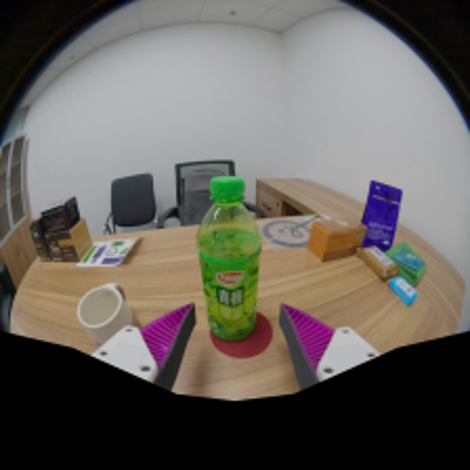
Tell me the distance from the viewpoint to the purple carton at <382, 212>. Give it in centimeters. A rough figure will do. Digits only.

38

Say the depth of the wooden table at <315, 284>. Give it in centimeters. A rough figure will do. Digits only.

32

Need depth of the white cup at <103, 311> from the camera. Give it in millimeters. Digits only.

192

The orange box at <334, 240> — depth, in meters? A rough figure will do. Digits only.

0.36

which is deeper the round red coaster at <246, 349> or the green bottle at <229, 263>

round red coaster

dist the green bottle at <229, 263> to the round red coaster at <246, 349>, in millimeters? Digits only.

135

